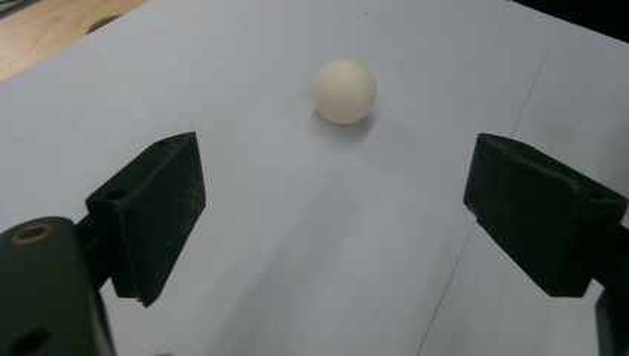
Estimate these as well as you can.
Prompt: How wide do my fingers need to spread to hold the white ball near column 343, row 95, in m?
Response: ~0.038 m

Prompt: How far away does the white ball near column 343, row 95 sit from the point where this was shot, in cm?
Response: ~18.6 cm

